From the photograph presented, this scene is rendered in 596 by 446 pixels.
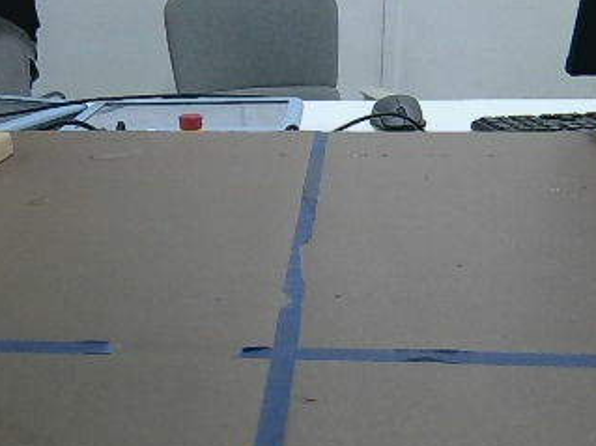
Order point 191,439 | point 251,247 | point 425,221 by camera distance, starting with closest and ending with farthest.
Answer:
point 191,439, point 251,247, point 425,221

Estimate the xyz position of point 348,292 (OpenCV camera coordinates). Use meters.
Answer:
(0.024, 0.033, 0.407)

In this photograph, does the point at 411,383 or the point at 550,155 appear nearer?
the point at 411,383

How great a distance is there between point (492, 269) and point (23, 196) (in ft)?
0.990

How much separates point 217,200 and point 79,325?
0.621ft

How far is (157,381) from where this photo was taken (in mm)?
324

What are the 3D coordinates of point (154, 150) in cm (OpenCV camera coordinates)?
(-11.2, -5.6, 67.3)

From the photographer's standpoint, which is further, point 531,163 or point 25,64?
point 25,64

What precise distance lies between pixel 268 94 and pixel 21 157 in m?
1.540

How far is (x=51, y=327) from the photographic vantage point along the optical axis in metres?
0.369

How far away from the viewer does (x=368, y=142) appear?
0.688 meters

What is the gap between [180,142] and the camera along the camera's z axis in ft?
2.276

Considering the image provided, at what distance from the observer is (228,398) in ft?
1.023

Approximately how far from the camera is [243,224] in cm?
50.1

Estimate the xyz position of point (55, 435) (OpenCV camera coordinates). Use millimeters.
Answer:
(-83, 73, 287)

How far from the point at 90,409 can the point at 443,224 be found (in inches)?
10.25

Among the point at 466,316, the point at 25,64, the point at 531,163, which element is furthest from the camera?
the point at 25,64

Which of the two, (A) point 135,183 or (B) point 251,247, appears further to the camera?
(A) point 135,183

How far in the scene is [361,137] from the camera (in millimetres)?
708

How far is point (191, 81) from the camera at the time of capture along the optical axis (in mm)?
2161

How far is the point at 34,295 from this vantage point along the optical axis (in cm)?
40.2

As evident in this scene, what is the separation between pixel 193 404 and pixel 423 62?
2382 mm

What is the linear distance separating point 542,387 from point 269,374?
0.334ft
